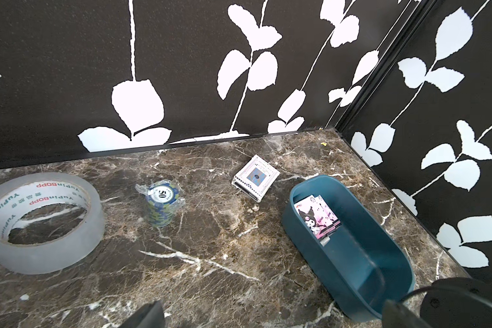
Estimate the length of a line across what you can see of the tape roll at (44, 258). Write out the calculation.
True size ≈ 10.6 cm
Opposite edges: (25, 175), (49, 272)
Size in pixels = sqrt((49 - 25)^2 + (272 - 175)^2) = 100 px
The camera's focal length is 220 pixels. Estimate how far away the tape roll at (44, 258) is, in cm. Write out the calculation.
Depth = focal length * true size / size in pixels = 220 * 10.6 / 100 = 23.3 cm
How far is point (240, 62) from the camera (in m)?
0.411
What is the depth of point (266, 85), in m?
0.490
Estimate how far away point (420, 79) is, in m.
0.628
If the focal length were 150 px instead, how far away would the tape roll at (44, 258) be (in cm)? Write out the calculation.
Depth = focal length * true size / size in pixels = 150 * 10.6 / 100 = 15.9 cm
